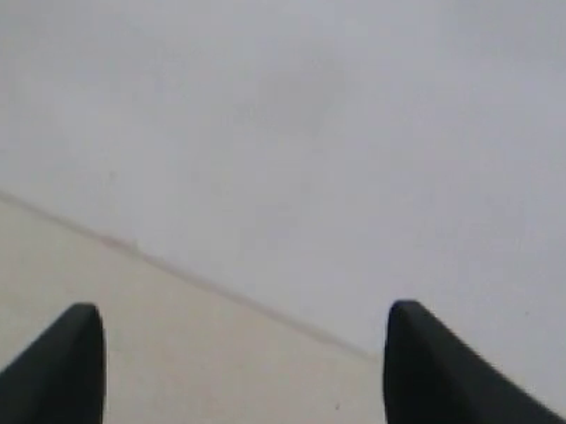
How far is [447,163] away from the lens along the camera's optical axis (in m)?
0.312

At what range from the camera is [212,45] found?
11.84 inches

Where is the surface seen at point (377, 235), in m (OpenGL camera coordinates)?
(0.048, -0.012, -0.356)

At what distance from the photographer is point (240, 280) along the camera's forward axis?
42.1cm

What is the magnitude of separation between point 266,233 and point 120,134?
0.313 feet

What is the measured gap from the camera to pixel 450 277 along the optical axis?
36.3cm

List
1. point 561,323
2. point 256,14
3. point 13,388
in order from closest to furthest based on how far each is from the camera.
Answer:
1. point 13,388
2. point 256,14
3. point 561,323

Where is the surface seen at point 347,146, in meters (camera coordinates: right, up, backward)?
(0.030, 0.030, -0.319)

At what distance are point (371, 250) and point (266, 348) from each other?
10.2 cm

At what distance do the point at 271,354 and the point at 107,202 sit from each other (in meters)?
0.134

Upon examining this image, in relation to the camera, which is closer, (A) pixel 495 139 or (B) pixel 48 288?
(A) pixel 495 139

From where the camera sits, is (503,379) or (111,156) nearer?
(503,379)

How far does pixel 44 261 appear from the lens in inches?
16.30

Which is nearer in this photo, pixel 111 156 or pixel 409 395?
pixel 409 395

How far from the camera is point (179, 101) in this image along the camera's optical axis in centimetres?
33.0

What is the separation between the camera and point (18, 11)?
31.6 cm

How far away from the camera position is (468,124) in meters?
0.294

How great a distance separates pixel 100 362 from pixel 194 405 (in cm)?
30.3

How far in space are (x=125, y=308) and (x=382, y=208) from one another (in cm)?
16.9

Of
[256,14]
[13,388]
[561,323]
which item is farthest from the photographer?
[561,323]

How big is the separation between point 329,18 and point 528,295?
17.8 centimetres

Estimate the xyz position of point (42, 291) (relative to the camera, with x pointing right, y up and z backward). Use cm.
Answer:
(-14.0, -4.6, -40.5)

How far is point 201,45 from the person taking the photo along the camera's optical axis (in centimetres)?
30.2
